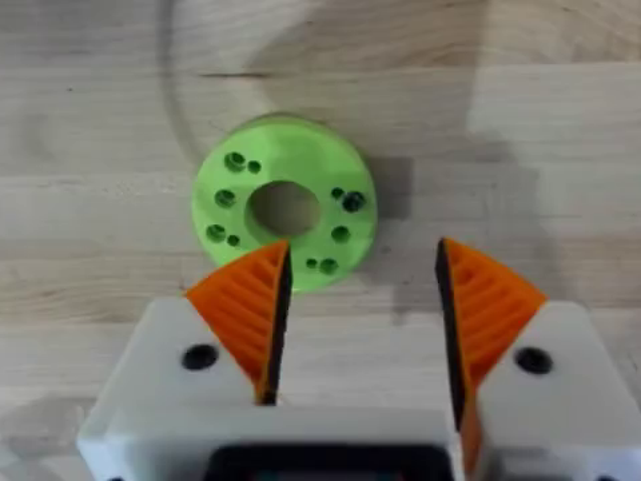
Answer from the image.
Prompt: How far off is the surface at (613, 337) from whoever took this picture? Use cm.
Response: 28.3 centimetres

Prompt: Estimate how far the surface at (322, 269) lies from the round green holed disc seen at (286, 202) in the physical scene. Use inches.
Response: 1.5 inches

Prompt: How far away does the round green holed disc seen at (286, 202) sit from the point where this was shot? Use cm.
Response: 25.2 centimetres

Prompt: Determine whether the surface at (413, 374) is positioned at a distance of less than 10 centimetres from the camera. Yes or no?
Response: No

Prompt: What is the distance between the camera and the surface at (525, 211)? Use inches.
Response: 9.8 inches

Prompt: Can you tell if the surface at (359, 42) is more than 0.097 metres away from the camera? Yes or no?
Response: Yes

